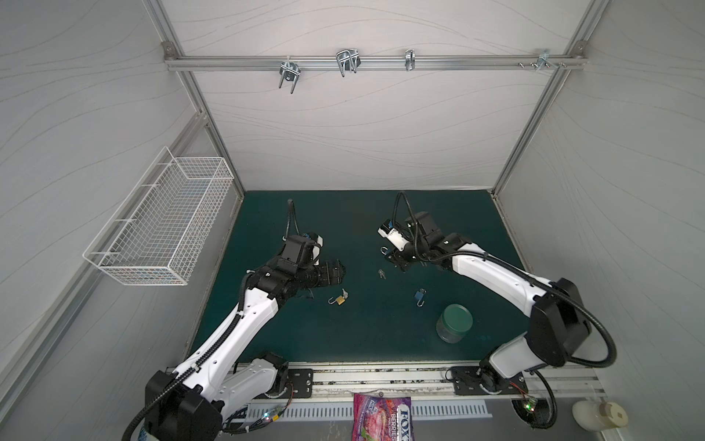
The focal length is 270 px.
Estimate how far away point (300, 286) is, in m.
0.63
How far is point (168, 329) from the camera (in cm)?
78.5
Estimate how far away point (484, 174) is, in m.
1.22
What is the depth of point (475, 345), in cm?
83.2
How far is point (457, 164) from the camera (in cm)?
117.9
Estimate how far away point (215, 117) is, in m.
0.97
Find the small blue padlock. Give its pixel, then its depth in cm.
(419, 294), 92.3 cm
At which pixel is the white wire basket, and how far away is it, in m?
(160, 232), 0.699 m
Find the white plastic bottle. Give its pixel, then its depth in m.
(596, 416), 0.647 m
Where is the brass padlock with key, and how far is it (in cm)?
(340, 300), 90.1 cm
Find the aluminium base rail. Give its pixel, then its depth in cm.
(420, 380), 77.1 cm
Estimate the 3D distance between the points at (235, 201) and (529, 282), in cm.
116.6
